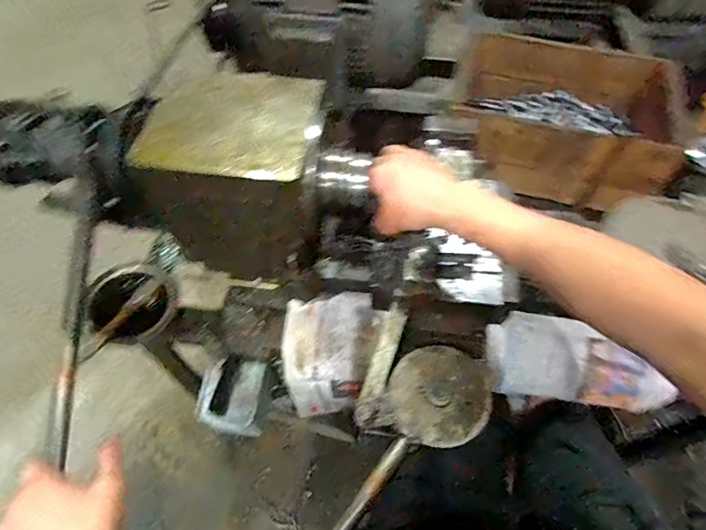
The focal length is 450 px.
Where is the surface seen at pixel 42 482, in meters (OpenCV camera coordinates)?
(-0.249, 0.175, 0.358)

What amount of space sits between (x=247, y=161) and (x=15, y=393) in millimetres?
1528

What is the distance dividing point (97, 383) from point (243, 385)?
84.6 cm

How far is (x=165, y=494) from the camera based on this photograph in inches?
48.17

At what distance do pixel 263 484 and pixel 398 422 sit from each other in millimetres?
916

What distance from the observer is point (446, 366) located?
0.463 meters

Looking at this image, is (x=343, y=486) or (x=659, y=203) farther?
(x=343, y=486)

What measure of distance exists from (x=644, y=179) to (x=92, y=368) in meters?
1.415

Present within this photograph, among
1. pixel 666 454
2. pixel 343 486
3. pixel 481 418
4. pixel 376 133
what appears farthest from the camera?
pixel 343 486

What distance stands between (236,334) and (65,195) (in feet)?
0.983

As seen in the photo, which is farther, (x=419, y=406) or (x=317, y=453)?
(x=317, y=453)

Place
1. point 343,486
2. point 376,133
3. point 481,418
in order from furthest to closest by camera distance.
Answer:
1. point 343,486
2. point 376,133
3. point 481,418

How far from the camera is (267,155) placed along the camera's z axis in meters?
0.453

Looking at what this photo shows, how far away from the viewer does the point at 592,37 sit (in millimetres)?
1021

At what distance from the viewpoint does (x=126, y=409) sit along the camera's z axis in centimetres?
130.5

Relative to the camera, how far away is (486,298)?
0.481 meters

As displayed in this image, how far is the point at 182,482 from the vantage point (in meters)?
1.269

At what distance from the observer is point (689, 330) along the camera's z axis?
0.992 ft

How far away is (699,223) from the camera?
60.0cm

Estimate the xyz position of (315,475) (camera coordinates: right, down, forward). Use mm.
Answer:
(-102, 581, 1234)

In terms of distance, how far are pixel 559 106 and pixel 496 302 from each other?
570 millimetres

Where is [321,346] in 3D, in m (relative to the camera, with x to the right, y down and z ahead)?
(-0.046, 0.120, 0.664)

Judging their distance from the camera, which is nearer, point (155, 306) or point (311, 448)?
point (155, 306)
